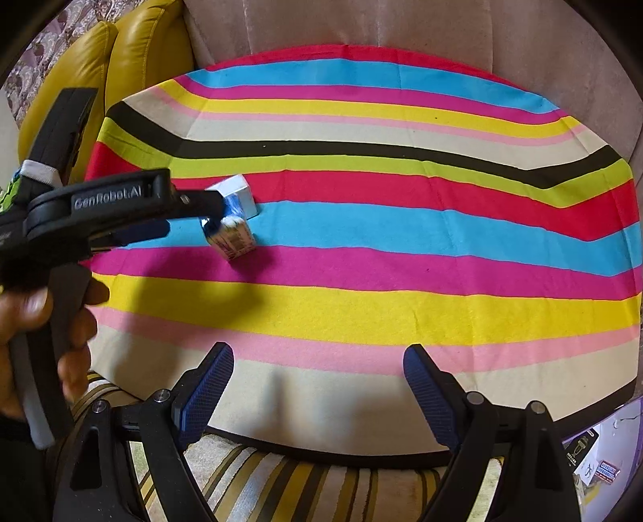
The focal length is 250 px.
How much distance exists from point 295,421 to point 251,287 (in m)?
0.113

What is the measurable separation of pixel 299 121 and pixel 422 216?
0.264m

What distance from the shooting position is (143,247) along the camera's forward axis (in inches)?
9.72

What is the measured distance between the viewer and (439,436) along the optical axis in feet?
0.215

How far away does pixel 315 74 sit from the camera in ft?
1.154

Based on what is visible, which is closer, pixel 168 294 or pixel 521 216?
pixel 168 294

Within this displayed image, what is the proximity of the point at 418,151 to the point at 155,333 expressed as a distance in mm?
392

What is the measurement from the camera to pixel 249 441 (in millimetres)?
139

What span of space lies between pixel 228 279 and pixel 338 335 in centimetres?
10.7

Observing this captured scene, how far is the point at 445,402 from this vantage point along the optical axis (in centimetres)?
6.8

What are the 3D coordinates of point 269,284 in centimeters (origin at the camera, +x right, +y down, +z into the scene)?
(-3.9, 0.5, 20.4)

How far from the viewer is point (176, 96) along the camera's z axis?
0.303 metres

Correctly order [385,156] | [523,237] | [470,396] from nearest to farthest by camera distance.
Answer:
[470,396]
[523,237]
[385,156]

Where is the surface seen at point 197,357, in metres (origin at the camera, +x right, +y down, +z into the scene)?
(-0.094, 0.063, 0.174)

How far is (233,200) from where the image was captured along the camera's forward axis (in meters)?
0.207

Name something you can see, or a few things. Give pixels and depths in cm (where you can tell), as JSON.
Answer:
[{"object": "pinkish-brown sofa seat", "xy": [402, 31]}, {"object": "yellow leather cushion", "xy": [120, 52]}, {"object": "carton", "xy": [237, 240], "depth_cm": 19.5}, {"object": "striped cushion", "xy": [302, 482], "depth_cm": 11.1}, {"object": "white box", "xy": [241, 194], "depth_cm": 22.0}]

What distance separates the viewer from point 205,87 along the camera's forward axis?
0.352 meters

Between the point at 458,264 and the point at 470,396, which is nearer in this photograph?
the point at 470,396
